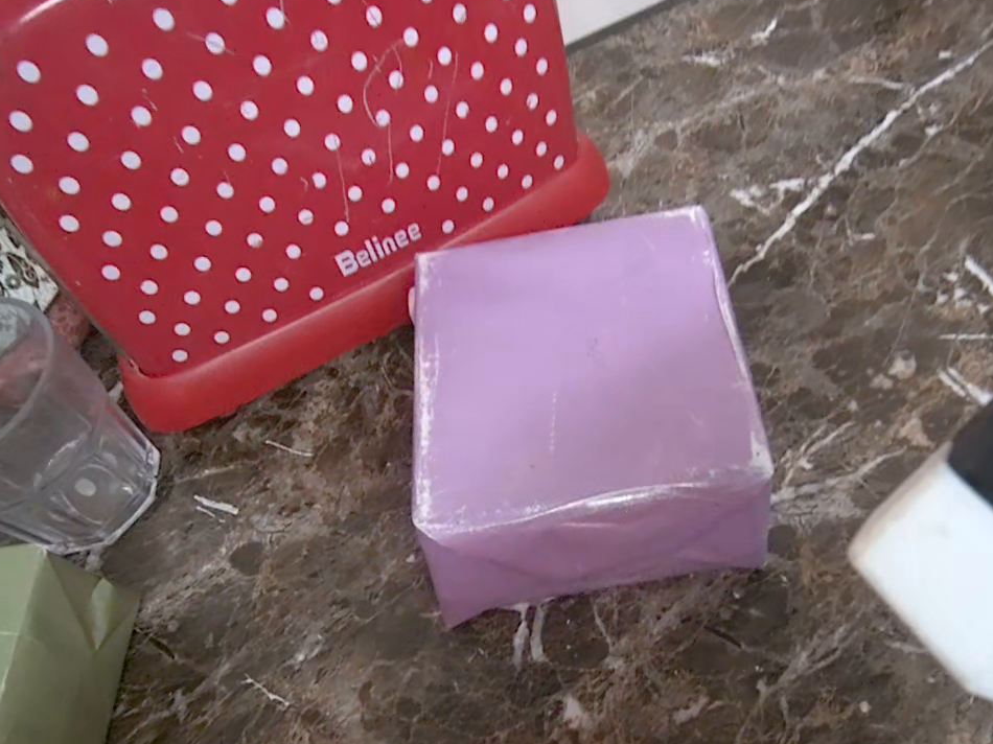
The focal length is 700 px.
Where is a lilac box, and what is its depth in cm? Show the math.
Position in the image: (596, 463)
Opposite edges: (415, 444), (749, 380)
Span in pixels = sqrt((749 - 415)**2 + (444 - 380)**2) = 340 px
True span ~ 12.6 cm
Depth = focal length * true span / span in pixels = 700 * 12.6 / 340 = 25.9 cm
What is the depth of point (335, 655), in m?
0.306
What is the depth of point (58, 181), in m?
0.264
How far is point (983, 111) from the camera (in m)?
0.430
